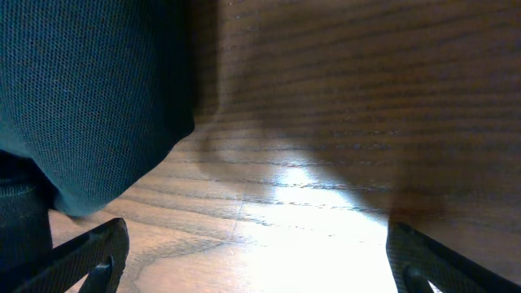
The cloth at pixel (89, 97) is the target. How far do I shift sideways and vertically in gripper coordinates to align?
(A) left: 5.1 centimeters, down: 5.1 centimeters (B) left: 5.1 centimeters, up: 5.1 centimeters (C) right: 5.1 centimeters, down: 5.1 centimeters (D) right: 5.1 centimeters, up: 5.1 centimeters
(B) left: 5.1 centimeters, up: 5.1 centimeters
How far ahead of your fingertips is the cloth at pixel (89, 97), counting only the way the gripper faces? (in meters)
0.007 meters
